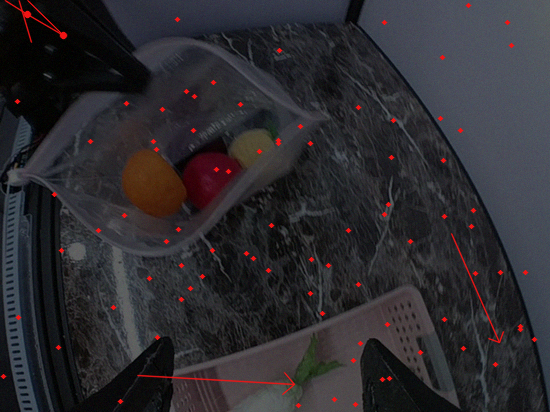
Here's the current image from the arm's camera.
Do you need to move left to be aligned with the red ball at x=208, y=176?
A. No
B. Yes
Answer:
B. Yes
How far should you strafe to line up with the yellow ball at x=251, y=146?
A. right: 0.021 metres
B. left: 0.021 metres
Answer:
B. left: 0.021 metres
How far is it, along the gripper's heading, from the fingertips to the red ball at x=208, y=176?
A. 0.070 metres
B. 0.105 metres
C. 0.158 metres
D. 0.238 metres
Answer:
D. 0.238 metres
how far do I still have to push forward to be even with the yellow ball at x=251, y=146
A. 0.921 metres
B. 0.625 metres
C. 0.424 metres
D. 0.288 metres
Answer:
D. 0.288 metres
